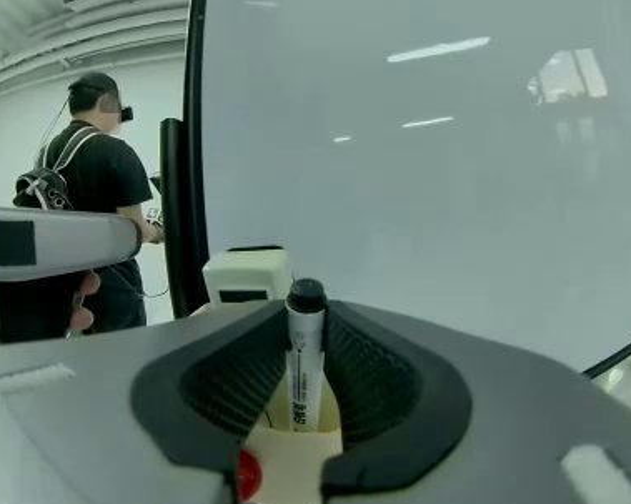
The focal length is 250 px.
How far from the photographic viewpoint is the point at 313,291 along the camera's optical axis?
0.11m

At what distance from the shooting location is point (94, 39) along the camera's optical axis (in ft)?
3.82

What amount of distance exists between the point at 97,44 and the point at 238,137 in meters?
2.60

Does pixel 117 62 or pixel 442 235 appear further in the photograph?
pixel 117 62

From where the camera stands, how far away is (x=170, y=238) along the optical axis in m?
0.21

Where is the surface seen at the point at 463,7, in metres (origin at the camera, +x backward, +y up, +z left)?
(-0.150, 0.228, -0.154)

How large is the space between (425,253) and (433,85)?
0.15 m

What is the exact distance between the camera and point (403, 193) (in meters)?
0.20

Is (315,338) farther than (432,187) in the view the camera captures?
No

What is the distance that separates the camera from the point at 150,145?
184.9cm

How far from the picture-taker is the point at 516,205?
193mm

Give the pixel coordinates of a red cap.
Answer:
(247, 476)

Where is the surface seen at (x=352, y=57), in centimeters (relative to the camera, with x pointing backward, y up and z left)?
(-17.4, 16.7, -3.4)

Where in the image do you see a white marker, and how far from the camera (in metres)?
(300,383), 0.129 metres

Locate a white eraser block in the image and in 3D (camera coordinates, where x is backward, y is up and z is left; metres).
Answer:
(243, 276), at (-0.153, -0.016, 0.043)

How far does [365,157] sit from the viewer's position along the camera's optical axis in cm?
19.4

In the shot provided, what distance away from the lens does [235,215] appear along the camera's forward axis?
20.9 cm

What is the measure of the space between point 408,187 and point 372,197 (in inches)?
1.27

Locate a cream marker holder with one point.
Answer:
(287,468)

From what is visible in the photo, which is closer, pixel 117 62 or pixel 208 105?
pixel 208 105

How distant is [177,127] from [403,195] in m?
0.21
